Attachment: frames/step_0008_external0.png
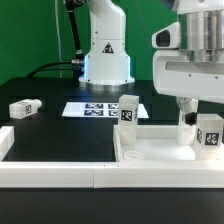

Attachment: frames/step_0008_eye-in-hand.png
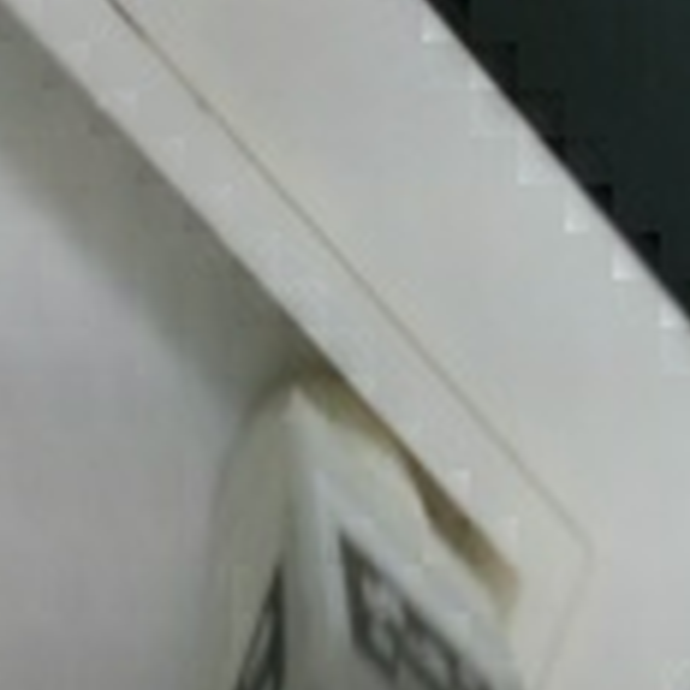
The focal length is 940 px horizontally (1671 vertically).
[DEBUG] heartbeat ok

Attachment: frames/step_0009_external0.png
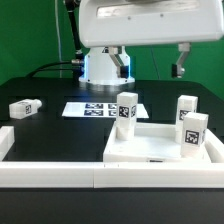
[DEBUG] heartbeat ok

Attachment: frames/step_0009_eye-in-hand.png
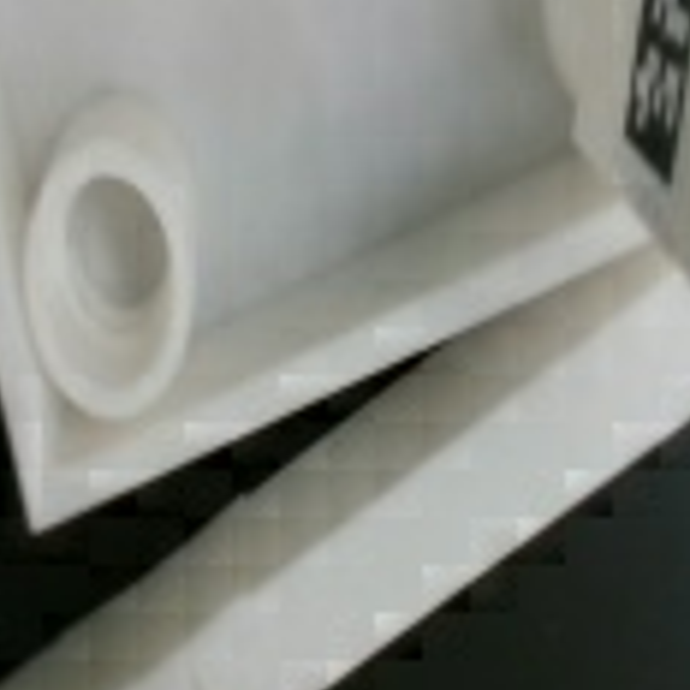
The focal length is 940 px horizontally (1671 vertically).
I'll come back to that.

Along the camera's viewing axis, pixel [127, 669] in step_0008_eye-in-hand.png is 15.3 centimeters out.
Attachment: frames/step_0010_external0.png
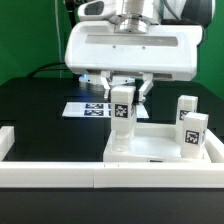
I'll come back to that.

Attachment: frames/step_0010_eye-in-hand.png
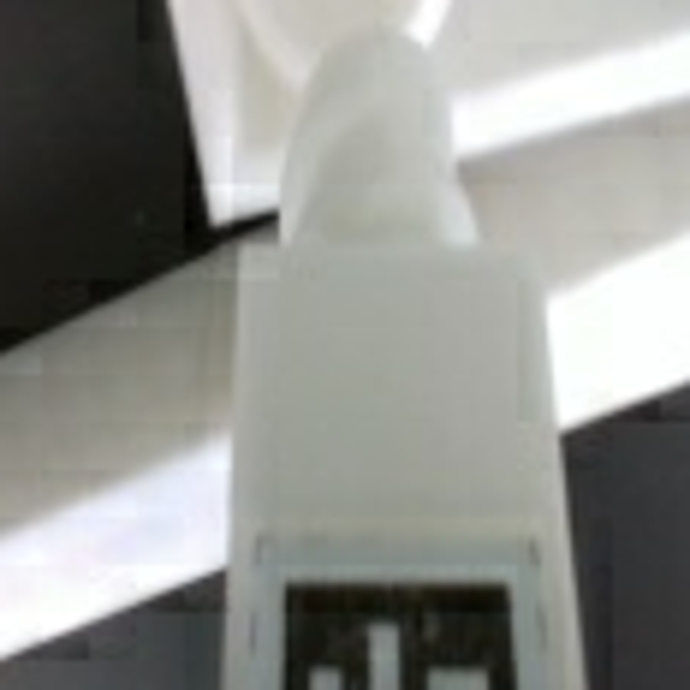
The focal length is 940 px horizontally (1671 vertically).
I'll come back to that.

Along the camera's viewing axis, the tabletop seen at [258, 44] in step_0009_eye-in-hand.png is 21.1 centimeters out.
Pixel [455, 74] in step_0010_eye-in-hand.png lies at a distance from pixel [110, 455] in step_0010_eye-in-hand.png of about 7.9 centimeters.
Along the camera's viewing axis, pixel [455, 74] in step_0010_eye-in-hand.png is 14.8 centimeters out.
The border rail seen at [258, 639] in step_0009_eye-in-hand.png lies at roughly 20.9 centimeters from the camera.
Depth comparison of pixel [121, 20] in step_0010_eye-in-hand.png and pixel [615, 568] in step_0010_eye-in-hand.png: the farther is pixel [615, 568] in step_0010_eye-in-hand.png.
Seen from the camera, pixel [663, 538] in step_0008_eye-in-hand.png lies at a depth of 13.0 centimeters.
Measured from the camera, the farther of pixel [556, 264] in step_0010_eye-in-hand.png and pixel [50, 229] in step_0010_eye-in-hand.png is pixel [50, 229] in step_0010_eye-in-hand.png.
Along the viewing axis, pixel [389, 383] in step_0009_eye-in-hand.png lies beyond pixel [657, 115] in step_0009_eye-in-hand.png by 6.8 centimeters.
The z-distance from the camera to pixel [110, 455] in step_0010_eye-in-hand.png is 18.0 centimeters.
